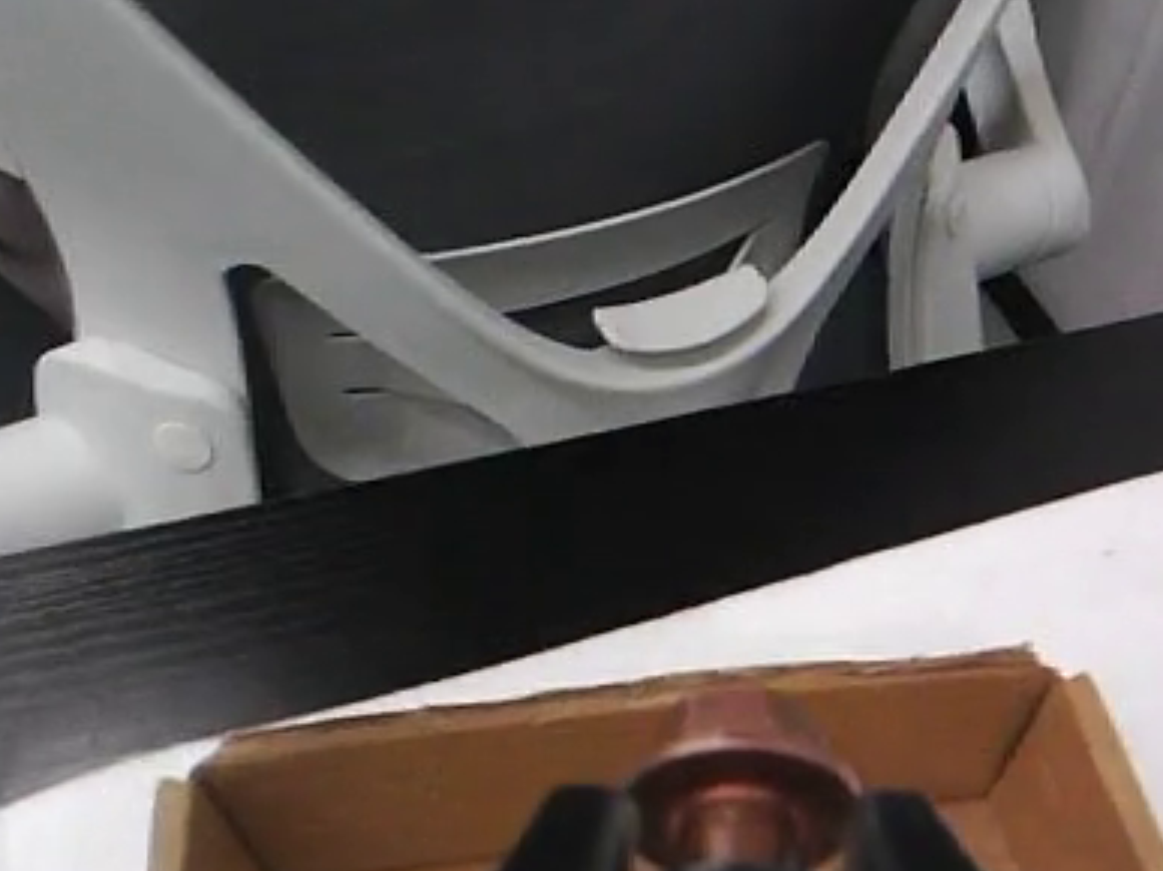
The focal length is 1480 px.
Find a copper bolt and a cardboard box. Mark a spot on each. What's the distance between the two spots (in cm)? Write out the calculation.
Copper bolt: pixel (749, 785), depth ~ 11.4 cm
Cardboard box: pixel (320, 851), depth ~ 25.3 cm
Gap across the image ~ 8.0 cm
Depth gap = 25.3 - 11.4 = 13.9 cm
Distance = sqrt(gap across the image**2 + depth gap**2) = sqrt(8.0**2 + 13.9**2) = 16.0 cm
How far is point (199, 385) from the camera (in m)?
0.534
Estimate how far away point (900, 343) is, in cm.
70.8
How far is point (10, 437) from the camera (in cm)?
55.9
